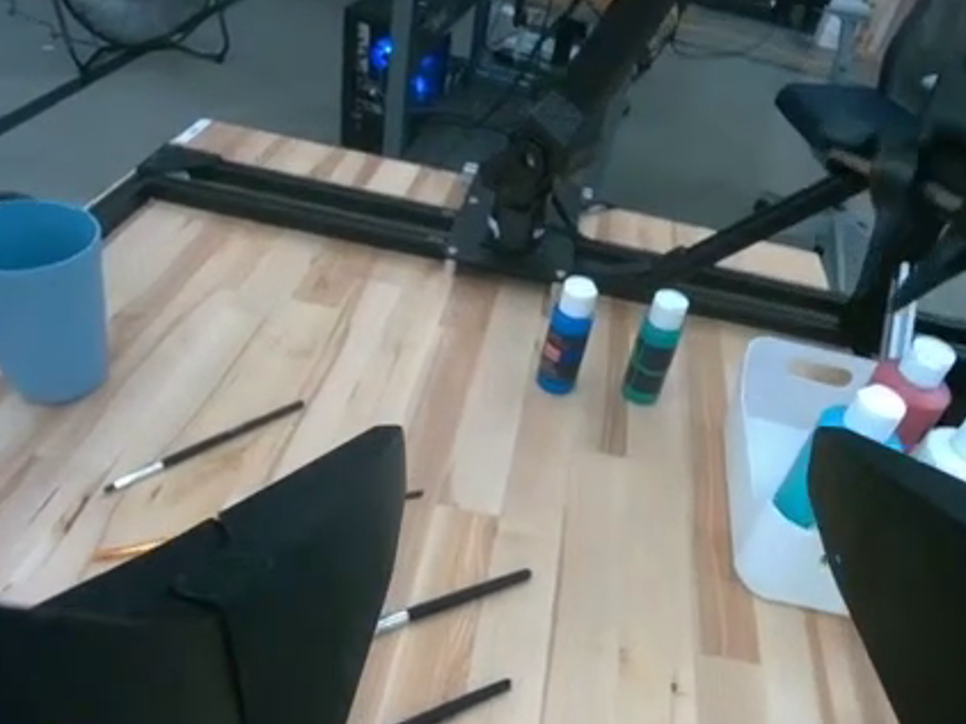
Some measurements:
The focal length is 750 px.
lateral move to align with the red paint bottle (m): 0.207 to the right
forward gap from fingertips along the approach axis to the red paint bottle (m): 0.325
